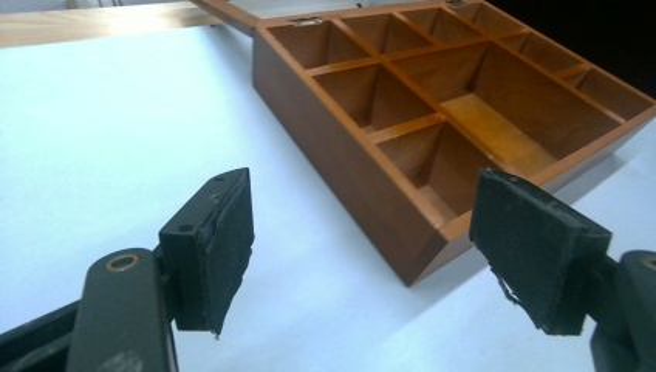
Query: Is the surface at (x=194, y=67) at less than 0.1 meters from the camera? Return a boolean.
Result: False
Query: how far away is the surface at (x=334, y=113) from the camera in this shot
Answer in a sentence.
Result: The camera depth at the surface at (x=334, y=113) is 0.185 meters.
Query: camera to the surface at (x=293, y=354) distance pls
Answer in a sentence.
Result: The camera's distance to the surface at (x=293, y=354) comes out to 0.151 meters.
